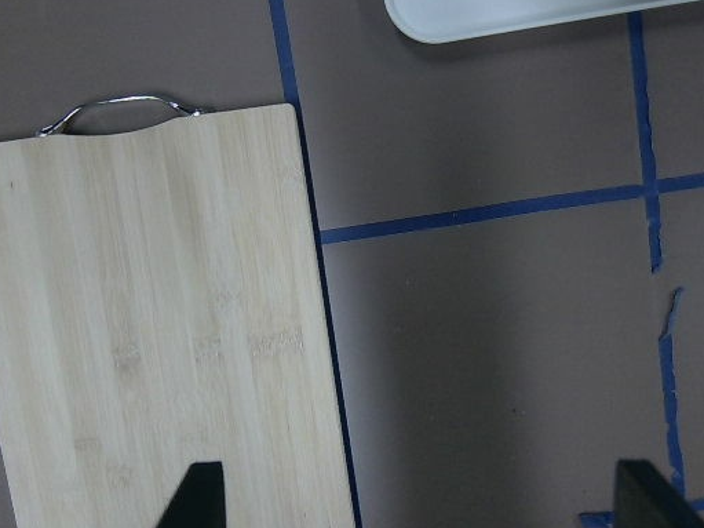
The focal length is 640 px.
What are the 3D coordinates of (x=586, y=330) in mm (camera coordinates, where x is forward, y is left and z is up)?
(453, -167, -47)

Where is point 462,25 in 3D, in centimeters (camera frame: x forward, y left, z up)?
(42.5, -7.5, 16.1)

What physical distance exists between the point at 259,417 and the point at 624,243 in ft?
0.935

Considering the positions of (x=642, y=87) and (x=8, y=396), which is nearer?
(x=642, y=87)

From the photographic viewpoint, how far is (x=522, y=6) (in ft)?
1.387

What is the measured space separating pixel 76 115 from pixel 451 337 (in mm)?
304

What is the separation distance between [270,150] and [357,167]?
6.1 centimetres

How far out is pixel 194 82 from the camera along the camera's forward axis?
43.6cm

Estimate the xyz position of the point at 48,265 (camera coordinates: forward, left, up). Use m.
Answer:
(0.446, 0.210, -0.001)

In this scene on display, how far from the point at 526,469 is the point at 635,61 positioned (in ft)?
0.983

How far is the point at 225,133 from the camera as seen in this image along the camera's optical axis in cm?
43.4

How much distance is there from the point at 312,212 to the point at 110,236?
0.139 m

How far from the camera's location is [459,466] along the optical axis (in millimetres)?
471

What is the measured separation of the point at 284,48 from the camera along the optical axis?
17.04 inches

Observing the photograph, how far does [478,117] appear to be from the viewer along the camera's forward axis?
43.5 centimetres

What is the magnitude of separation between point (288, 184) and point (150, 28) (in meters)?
0.141

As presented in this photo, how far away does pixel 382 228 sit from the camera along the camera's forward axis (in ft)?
1.467

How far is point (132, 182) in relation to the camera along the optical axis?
1.439 ft

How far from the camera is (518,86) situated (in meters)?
0.431

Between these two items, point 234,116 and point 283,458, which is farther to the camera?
point 283,458

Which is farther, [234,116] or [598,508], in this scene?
[598,508]
